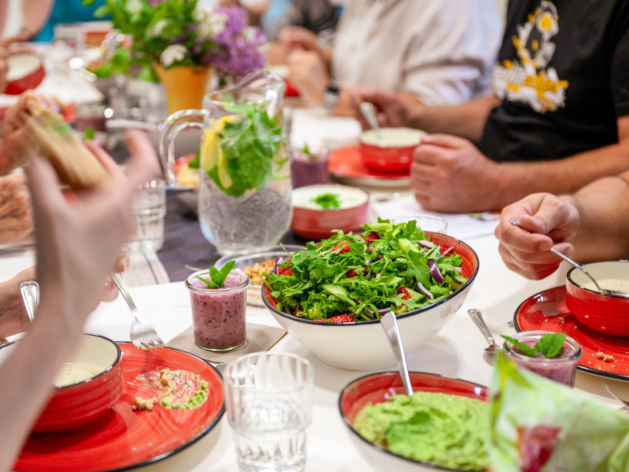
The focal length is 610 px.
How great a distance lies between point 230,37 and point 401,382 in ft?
5.58

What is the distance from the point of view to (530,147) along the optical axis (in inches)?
74.1

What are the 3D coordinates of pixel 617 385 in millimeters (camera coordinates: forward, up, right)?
(876, -212, 431)

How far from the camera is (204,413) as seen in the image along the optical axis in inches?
30.7

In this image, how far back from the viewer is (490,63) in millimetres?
2628

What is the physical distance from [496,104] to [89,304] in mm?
2057

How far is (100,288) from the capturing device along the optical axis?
56cm

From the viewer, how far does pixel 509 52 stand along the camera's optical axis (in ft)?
6.30

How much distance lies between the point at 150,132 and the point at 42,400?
1640mm

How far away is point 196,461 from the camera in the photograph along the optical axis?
75 centimetres

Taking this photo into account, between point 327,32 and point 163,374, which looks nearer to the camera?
point 163,374

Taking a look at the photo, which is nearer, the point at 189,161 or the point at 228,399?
the point at 228,399

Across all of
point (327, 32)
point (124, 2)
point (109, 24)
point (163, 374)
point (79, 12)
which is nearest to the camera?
point (163, 374)

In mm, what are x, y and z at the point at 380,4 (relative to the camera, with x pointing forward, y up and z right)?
(2719, 1020, 291)

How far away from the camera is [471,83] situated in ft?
8.60

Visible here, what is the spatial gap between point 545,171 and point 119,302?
1135 mm

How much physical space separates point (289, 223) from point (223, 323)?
44 cm

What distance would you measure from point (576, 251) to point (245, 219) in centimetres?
68

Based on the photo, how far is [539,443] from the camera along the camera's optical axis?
0.56 metres

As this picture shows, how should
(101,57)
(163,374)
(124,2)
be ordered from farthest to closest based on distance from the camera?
1. (101,57)
2. (124,2)
3. (163,374)

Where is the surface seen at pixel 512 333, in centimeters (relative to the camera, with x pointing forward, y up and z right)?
(103, -16, 33)

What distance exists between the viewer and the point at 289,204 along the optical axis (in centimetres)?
135
